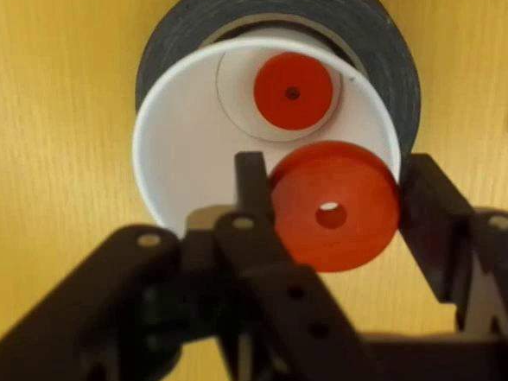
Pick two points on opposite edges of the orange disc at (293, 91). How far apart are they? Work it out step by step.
True size ≈ 3.4 cm
Opposite edges: (254, 79), (330, 104)
Apparent size = √((330 - 254)² + (104 - 79)²) = 80 px
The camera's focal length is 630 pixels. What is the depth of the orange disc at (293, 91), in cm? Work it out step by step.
Distance = focal length · true size / apparent size = 630 · 3.4 / 80 = 26.8 cm
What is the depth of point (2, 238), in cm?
37.0
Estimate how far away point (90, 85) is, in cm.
33.1
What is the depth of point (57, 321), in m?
0.097
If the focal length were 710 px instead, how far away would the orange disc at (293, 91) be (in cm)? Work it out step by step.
Distance = focal length · true size / apparent size = 710 · 3.4 / 80 = 30.2 cm
